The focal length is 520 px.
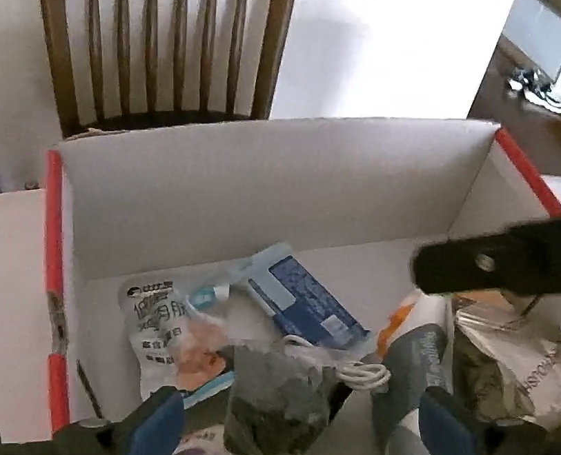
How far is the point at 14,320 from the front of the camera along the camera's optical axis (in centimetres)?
29.2

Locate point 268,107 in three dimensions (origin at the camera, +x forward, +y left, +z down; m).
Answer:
(1.030, 0.026, -0.244)

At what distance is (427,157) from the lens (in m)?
0.325

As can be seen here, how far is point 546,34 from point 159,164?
2.712 metres

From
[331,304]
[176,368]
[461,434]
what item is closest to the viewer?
[461,434]

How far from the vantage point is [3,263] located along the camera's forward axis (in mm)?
320

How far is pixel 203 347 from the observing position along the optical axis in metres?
0.273

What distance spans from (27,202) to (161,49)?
26.02 inches

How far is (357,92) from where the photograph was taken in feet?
3.865

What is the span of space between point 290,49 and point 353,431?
920 millimetres

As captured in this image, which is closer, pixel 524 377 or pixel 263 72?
pixel 524 377

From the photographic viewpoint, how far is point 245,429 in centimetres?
18.2

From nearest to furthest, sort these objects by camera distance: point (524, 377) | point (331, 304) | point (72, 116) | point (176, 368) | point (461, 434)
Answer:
point (461, 434)
point (524, 377)
point (176, 368)
point (331, 304)
point (72, 116)

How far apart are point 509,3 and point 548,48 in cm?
160.5

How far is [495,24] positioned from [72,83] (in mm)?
948

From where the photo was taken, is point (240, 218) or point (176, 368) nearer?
point (176, 368)

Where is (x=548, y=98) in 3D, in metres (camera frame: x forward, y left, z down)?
(2.266, -1.312, -0.664)

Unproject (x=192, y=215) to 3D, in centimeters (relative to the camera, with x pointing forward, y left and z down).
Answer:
(30.6, 5.2, -0.8)

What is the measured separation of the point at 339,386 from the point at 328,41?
0.936m

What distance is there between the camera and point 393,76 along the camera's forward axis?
1.166 metres

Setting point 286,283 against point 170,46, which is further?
point 170,46

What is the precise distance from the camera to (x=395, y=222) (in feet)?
1.198

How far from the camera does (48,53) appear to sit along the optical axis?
82.5 cm
